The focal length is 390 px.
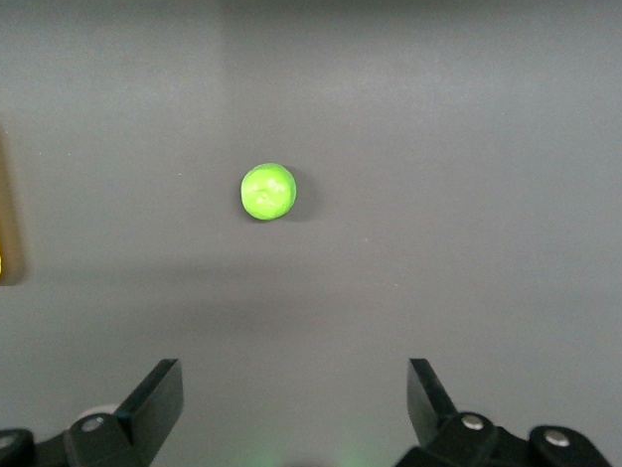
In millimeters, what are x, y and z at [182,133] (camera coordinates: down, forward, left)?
(-143, 553, 185)

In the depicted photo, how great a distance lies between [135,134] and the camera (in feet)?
1.82

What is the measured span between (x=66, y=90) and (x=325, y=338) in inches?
20.82

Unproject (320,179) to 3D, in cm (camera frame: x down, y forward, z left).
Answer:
(-7.9, 56.3, -1.4)

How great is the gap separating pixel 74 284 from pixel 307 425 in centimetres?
44.6

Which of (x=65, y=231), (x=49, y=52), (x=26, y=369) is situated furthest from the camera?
(x=26, y=369)

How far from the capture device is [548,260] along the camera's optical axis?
582 mm

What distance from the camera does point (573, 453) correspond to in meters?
0.09

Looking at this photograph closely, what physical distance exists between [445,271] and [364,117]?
10.33 inches

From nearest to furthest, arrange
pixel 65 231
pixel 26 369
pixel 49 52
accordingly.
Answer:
pixel 49 52, pixel 65 231, pixel 26 369

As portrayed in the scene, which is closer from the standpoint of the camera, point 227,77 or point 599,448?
point 227,77

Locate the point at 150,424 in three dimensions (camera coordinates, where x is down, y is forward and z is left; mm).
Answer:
(62, 124, 52)

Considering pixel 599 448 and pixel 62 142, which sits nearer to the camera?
pixel 62 142

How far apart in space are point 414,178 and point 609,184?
28.6cm

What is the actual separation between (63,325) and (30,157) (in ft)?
0.88

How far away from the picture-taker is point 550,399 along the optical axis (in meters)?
0.63

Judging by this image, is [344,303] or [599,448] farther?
[599,448]

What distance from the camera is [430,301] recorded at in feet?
1.97

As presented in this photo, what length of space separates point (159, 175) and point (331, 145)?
0.839 feet

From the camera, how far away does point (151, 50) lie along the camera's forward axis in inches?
20.88

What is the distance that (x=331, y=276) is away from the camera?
0.59 metres

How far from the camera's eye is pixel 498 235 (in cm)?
57.6

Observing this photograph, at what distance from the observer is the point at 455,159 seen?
55.3 centimetres
